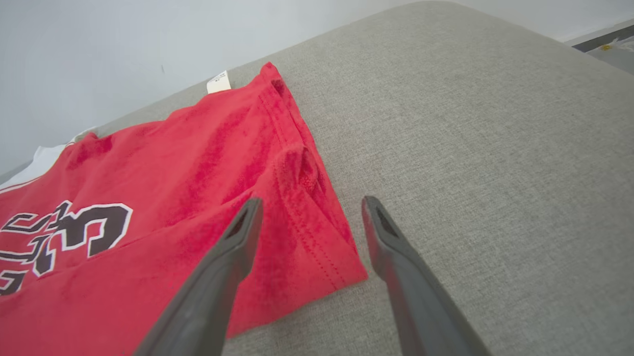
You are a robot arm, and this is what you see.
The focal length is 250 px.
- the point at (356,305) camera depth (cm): 11.9
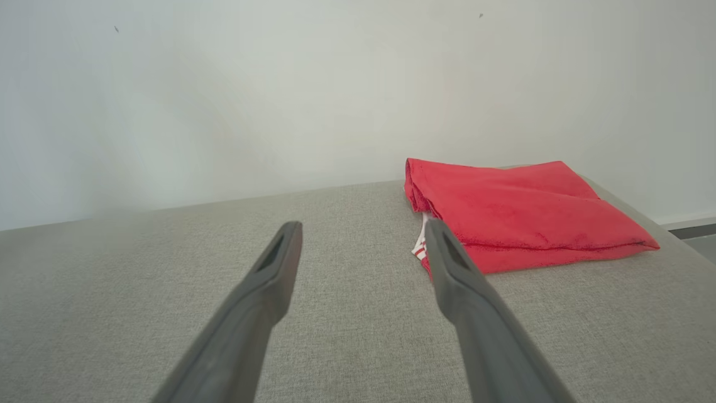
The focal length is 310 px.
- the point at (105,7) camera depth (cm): 48.7
